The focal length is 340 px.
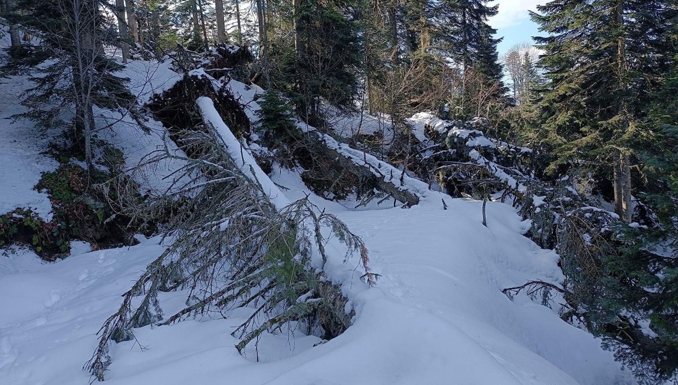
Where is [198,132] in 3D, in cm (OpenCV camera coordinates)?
(-250, -107, 603)

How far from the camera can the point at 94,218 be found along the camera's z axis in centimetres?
648

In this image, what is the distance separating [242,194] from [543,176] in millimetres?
12874

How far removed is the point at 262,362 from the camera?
2.61 metres

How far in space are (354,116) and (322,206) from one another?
20.5 feet

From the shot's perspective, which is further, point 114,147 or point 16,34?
point 16,34

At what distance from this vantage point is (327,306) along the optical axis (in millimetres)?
3014

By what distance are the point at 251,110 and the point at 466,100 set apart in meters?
11.0

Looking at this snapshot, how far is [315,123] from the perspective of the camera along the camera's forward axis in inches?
470

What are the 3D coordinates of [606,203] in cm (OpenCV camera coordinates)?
(1154, 48, 1467)

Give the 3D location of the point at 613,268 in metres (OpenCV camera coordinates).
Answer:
(3.54, 0.99, 4.39)

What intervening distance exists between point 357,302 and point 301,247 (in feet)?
3.00

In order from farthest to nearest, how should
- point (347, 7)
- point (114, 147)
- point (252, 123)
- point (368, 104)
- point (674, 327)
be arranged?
1. point (368, 104)
2. point (347, 7)
3. point (252, 123)
4. point (114, 147)
5. point (674, 327)

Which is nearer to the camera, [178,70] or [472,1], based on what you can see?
[178,70]

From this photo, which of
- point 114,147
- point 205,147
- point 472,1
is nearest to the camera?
point 205,147

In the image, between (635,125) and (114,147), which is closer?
(114,147)

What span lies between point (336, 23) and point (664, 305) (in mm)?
10663

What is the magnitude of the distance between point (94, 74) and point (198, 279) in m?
5.95

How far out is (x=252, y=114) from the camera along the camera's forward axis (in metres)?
10.7

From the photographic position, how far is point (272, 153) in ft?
32.3

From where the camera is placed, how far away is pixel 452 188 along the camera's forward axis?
40.1 ft

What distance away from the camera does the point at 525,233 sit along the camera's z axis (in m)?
7.48

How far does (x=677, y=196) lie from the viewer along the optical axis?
4.00m
